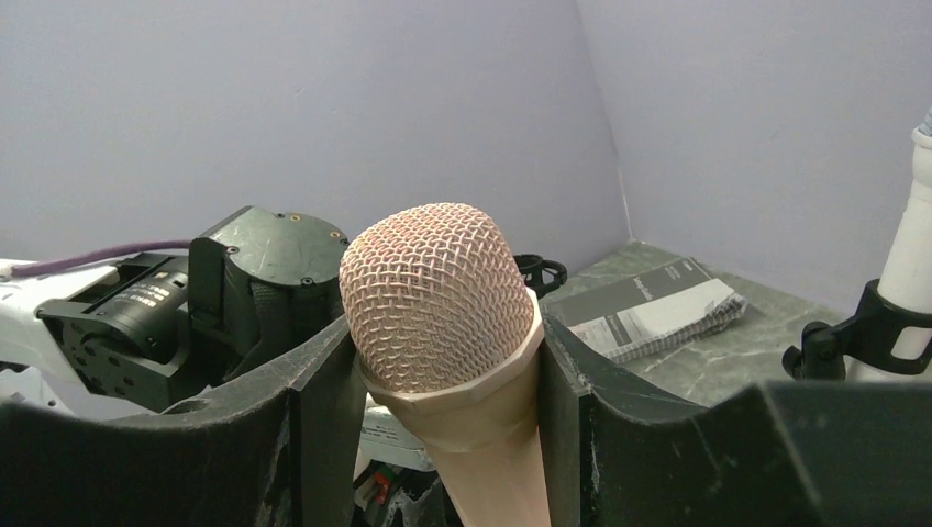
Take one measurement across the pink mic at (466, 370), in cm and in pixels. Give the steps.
True span ≈ 4.1 cm
Edges: (371, 392), (536, 354)
Apparent span = √((536 − 371)² + (392 − 354)²) = 169 px
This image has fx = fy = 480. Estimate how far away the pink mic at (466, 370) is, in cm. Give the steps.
Depth = focal length × true span ÷ apparent span = 480 × 4.1 ÷ 169 = 11.6 cm
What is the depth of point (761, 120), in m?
0.56
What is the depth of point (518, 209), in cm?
81.2
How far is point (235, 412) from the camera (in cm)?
7.2
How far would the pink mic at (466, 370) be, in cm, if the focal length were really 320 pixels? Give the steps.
Depth = focal length × true span ÷ apparent span = 320 × 4.1 ÷ 169 = 7.8 cm
